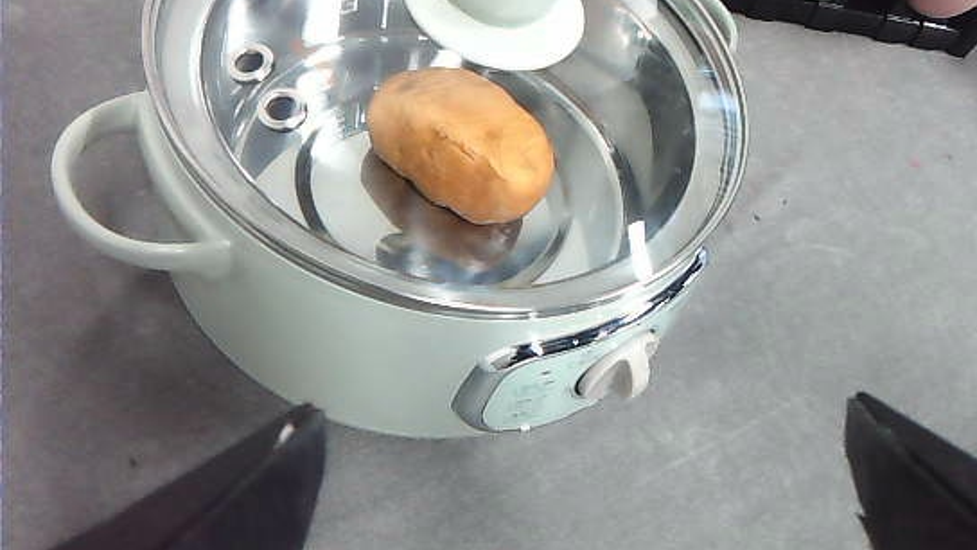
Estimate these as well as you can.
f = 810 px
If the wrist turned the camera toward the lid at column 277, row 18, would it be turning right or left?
Left.
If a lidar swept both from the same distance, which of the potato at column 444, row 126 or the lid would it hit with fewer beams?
The potato.
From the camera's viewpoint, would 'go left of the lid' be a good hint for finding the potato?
No.
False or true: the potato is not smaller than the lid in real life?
False.
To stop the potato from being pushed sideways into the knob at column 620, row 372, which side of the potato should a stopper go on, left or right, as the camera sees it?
Right.
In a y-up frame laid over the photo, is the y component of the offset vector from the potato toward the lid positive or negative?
Positive.
